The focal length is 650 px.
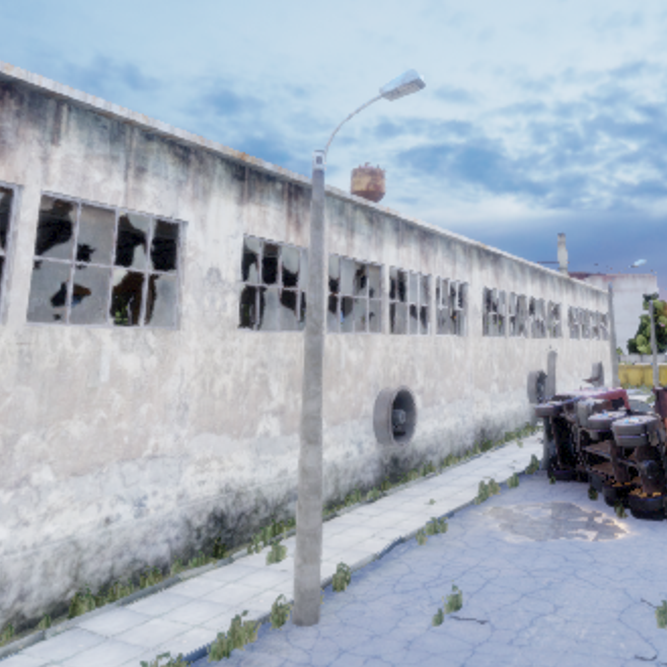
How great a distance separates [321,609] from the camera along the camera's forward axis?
13.9 metres

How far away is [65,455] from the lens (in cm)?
1432

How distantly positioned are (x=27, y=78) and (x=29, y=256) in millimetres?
3376

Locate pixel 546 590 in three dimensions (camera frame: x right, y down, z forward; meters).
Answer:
(4.46, 5.15, 13.95)

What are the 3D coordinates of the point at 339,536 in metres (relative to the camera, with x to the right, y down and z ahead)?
(0.36, 5.20, 18.81)

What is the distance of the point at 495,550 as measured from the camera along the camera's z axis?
16.8 m

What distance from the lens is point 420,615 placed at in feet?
43.4

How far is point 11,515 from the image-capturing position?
13520 mm

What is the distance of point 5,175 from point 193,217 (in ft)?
15.2

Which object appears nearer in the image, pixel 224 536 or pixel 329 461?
pixel 224 536

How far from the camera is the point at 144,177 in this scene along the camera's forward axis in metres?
15.5

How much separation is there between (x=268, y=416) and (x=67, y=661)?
782cm

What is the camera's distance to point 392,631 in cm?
1262

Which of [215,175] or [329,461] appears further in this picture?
[329,461]

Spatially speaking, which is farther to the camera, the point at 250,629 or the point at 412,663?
the point at 250,629

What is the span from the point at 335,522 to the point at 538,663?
9.81 metres

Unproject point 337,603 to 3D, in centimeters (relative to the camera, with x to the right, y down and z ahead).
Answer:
(24, 512, 1413)

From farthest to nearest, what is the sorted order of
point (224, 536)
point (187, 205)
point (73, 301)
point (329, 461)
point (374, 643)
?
point (73, 301) > point (329, 461) > point (224, 536) > point (187, 205) > point (374, 643)

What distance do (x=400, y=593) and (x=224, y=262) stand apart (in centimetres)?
892

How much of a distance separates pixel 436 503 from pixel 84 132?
15.1m

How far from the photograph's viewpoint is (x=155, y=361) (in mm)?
15977

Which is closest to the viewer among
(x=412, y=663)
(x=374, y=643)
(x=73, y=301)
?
(x=412, y=663)

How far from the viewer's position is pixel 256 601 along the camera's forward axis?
47.7ft
